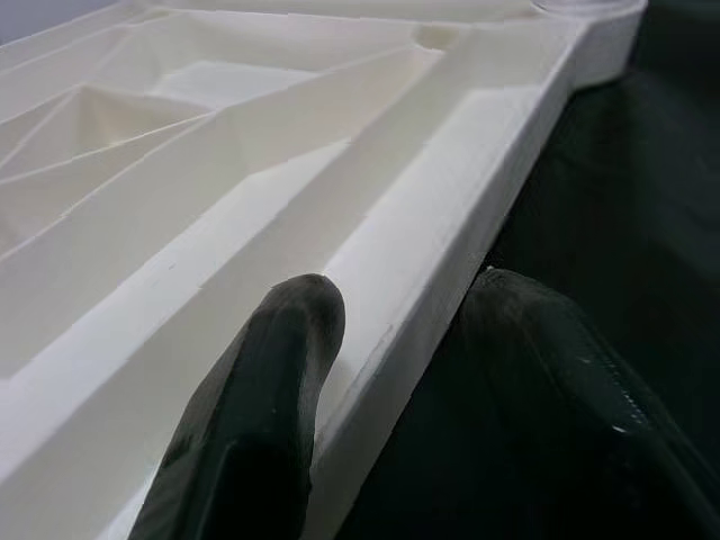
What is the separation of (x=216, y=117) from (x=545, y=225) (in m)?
0.133

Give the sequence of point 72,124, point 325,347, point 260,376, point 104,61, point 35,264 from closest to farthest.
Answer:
point 260,376, point 325,347, point 35,264, point 72,124, point 104,61

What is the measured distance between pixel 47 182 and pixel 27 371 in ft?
0.209

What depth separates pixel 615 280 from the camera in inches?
5.81

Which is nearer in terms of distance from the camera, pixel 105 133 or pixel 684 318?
pixel 684 318

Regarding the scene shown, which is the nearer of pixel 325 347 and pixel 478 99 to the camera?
pixel 325 347

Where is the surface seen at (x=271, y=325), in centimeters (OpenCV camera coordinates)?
(-1.4, 0.9, 7.0)

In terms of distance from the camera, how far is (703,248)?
0.157 meters

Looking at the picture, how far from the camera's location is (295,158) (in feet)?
0.660

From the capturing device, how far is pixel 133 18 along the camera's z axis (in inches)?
11.70

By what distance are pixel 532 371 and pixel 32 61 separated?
1.052 ft

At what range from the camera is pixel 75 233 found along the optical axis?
0.140 meters

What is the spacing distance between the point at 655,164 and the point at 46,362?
23.8 centimetres

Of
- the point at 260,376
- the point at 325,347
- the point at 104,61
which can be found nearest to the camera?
the point at 260,376

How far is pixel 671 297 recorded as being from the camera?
0.462 ft

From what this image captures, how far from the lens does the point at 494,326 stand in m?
0.082

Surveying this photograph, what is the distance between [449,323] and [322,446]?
61mm

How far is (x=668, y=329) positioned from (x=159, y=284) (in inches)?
6.21

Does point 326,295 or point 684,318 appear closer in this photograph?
point 326,295

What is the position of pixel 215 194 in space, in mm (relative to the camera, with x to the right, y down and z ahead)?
(-60, -31, 185)

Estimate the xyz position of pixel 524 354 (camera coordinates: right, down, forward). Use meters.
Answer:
(0.025, 0.013, 0.070)

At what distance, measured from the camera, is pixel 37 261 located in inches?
5.16

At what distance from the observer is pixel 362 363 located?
0.108 meters
